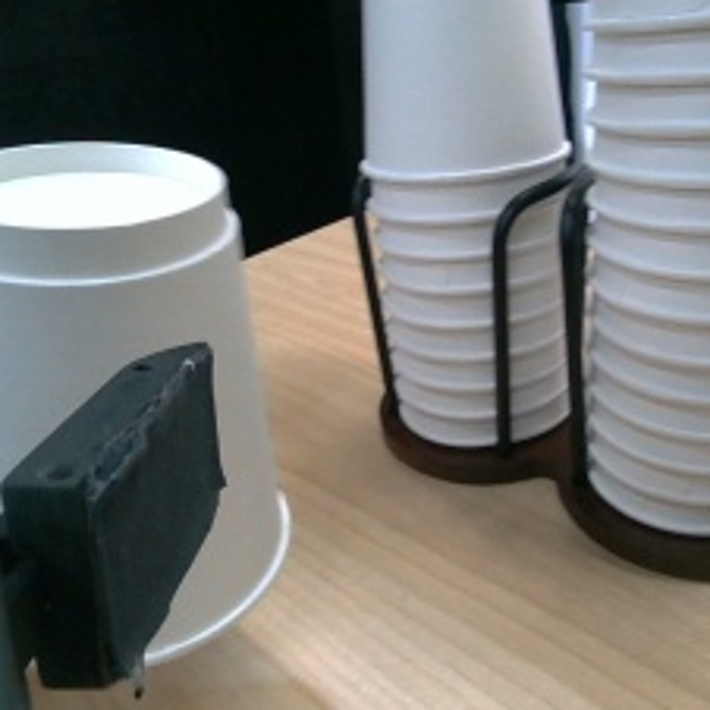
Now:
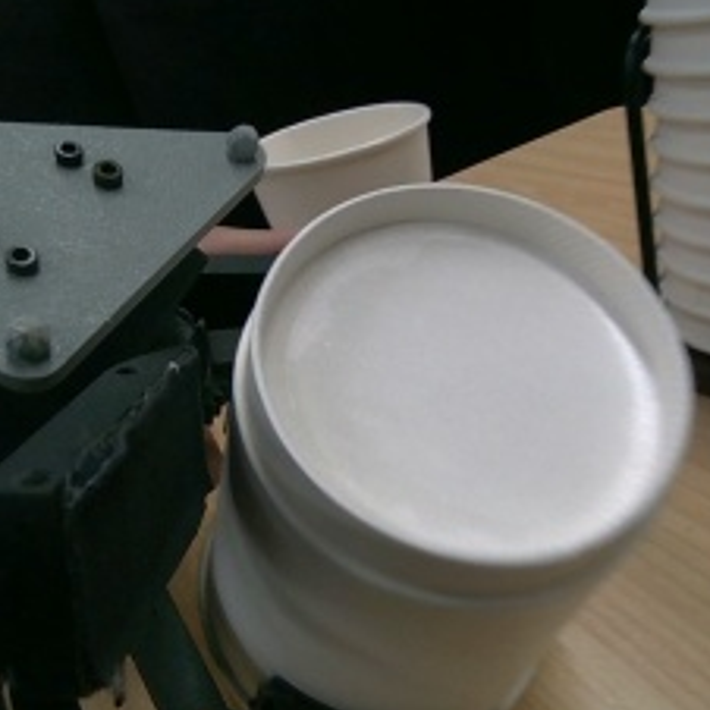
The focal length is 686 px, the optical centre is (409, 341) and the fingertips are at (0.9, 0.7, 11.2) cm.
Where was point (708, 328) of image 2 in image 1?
[430, 420]
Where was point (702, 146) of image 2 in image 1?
[411, 275]
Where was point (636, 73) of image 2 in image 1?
[362, 208]
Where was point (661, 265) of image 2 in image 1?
[394, 367]
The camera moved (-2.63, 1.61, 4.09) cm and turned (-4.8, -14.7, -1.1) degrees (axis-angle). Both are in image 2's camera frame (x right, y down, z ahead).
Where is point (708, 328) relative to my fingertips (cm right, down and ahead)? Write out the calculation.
Match in image 1: (430, 420)
Lens distortion: small
Corrected for the turn = (430, 420) rotated by (4.8, 14.7, 1.1) degrees = (610, 366)
Shift in x = 610 - 708 = -98 px
Pixels from centre = 610 - 409 = 201 px
Depth = (focal length * move right - pixels from centre * move ahead) / shift = (686 * (-2.63) - 201 * 4.09) / (-98) = (-1804.18 - 822.09) / (-98) = -2626.27 / (-98) = 26.8 cm
Right of the camera = (x - centre x) * depth / focal length = (708 - 409) * 26.8 / 686 = 11.7 cm
Down from the camera = (y - centre y) * depth / focal length = (328 - 341) * 26.8 / 686 = -0.5 cm
Offset = (right, down, depth) - fingertips = (11.7, -0.5, 26.8) - (0.9, 0.7, 11.2) = (10.8, -1.2, 15.6) cm
Between the fingers? no
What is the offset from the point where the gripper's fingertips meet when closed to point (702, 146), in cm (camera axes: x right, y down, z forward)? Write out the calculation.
Match in image 1: (411, 275)
Lens distortion: small
Corrected for the turn = (411, 275) rotated by (4.8, 14.7, 1.1) degrees = (594, 214)
Shift in x = 594 - 702 = -108 px
Pixels from centre = 594 - 409 = 185 px
Depth = (focal length * move right - pixels from centre * move ahead) / shift = (686 * (-2.63) - 185 * 4.09) / (-108) = (-1804.18 - 756.65) / (-108) = -2560.83 / (-108) = 23.7 cm
Right of the camera = (x - centre x) * depth / focal length = (702 - 409) * 23.7 / 686 = 10.1 cm
Down from the camera = (y - centre y) * depth / focal length = (146 - 341) * 23.7 / 686 = -6.7 cm
Offset = (right, down, depth) - fingertips = (10.1, -6.7, 23.7) - (0.9, 0.7, 11.2) = (9.2, -7.4, 12.5) cm
Between the fingers? no
